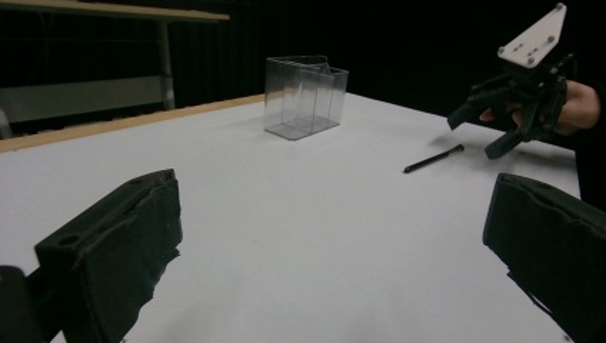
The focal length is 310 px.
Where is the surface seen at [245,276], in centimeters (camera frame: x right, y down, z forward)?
(-3.9, 7.0, 20.6)

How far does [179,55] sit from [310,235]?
2048 mm

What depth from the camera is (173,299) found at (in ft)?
0.607

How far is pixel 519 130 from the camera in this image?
379mm

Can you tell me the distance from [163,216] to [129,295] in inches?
0.84

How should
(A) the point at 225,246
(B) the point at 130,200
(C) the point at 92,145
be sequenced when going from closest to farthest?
(B) the point at 130,200 < (A) the point at 225,246 < (C) the point at 92,145

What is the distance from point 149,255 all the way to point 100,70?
2244 mm

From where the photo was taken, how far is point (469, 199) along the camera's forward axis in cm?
33.2

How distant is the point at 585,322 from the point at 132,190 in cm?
10.4

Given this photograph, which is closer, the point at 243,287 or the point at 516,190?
the point at 516,190

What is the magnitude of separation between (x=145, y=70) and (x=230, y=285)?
88.05 inches

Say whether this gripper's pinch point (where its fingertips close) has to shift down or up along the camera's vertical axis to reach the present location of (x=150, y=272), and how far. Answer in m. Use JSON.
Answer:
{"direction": "down", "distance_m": 0.017}

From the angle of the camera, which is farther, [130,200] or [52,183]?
[52,183]

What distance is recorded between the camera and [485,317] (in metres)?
0.195

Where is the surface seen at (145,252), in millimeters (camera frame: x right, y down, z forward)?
(-37, 19, 73)

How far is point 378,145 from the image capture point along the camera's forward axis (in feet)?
1.477

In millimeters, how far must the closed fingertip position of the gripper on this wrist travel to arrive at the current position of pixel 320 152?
298

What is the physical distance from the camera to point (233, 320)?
0.176m

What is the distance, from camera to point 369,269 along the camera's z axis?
0.224 meters

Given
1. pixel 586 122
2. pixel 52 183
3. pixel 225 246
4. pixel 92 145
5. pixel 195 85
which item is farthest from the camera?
pixel 195 85

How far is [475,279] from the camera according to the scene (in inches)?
8.86

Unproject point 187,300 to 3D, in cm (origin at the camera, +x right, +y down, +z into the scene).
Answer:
(-6.9, 7.7, 18.5)

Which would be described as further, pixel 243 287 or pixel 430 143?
pixel 430 143

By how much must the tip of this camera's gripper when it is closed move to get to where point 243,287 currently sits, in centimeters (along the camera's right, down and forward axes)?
(-4.8, 6.7, 8.4)

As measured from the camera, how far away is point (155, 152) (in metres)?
0.361

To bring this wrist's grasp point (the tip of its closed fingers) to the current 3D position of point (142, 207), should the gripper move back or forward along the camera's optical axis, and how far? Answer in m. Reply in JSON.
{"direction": "back", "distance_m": 0.041}

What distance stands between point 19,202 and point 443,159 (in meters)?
0.463
